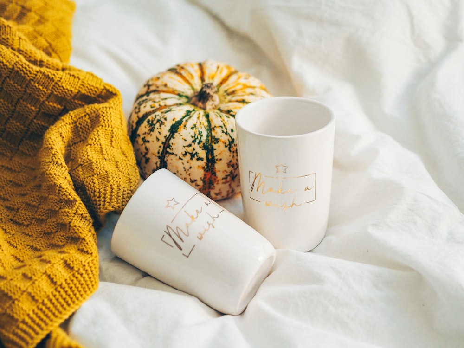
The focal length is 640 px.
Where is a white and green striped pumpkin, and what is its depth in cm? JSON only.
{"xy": [192, 124], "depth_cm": 52.7}
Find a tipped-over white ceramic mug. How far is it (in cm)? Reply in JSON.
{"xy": [191, 244], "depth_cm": 45.6}
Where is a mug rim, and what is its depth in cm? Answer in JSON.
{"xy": [287, 98], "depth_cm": 51.2}
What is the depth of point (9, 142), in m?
0.541
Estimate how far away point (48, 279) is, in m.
0.429
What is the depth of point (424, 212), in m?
0.483
